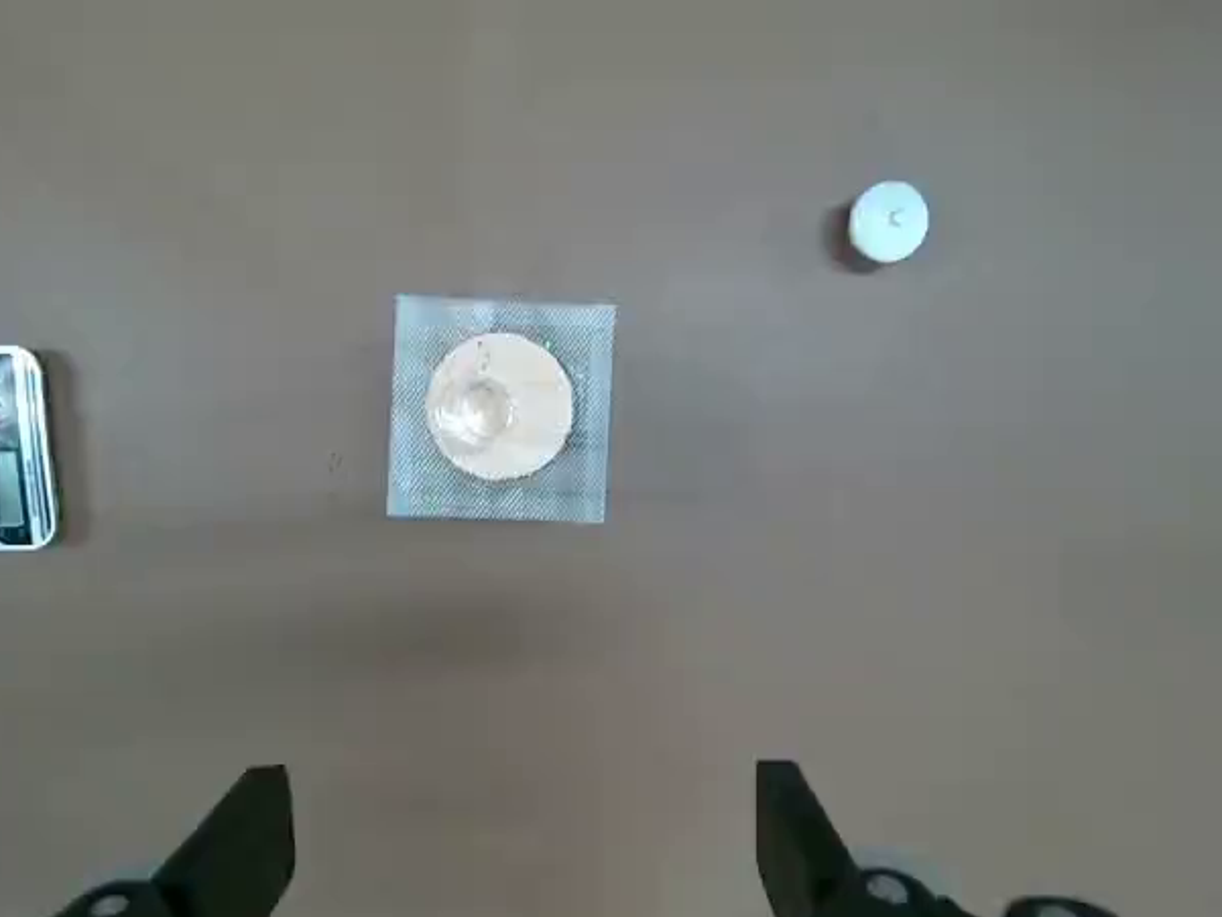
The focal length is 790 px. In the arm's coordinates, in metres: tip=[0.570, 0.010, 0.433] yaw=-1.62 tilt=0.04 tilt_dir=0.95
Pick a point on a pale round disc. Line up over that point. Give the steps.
Pale round disc: pixel (501, 407)
Going straight down, the gripper lands at: (585, 511)
Offset right in the picture ≈ -0.044 m
Offset up in the picture ≈ 0.075 m
Picture right, in the arm's axes = (cos(yaw), sin(yaw)) = (cos(-1.62), sin(-1.62)) = (-0.049, -0.999)
Picture up, in the arm's axes = (-sin(yaw), cos(yaw)) = (0.999, -0.049)
Move = offset right × picture right + offset up × picture up = -0.044 × (-0.049, -0.999) + 0.075 × (0.999, -0.049) = (0.077, 0.040) m
New position = tip + move = (0.570, 0.010) + (0.077, 0.040) = (0.647, 0.050) m
Distance to move = √(0.077² + 0.040²) = 0.087 m
Lined up before the move (within 0.02 m)? 0.087 ≥ 0.02, so no
